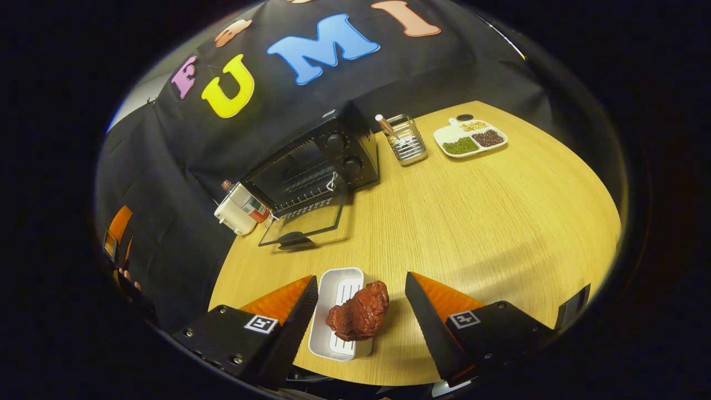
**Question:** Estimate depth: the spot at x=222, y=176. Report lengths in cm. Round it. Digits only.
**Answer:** 79

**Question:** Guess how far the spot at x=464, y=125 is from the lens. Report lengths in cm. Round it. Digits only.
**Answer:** 35

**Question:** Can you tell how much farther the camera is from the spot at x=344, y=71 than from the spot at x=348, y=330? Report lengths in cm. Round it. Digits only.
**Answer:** 32

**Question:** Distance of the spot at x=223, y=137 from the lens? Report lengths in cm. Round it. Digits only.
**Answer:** 65

